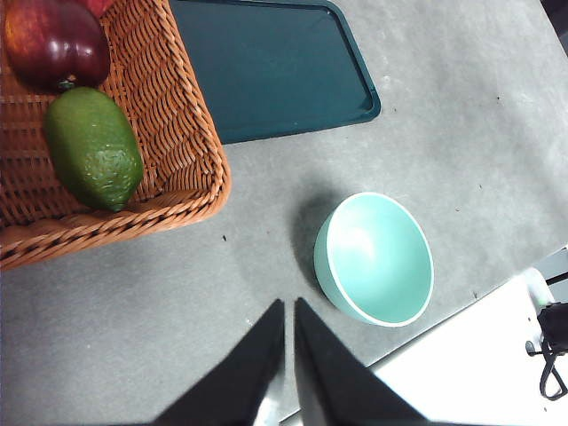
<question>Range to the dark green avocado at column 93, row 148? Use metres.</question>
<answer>0.255 m</answer>
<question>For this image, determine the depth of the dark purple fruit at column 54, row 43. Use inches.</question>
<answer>10.2 in</answer>
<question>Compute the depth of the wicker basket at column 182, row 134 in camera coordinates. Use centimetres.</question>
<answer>30.8 cm</answer>
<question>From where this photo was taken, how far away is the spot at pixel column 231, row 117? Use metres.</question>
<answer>0.384 m</answer>
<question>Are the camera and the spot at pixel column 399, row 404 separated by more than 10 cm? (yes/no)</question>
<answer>no</answer>
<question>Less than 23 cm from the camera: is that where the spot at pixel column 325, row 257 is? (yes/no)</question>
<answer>no</answer>
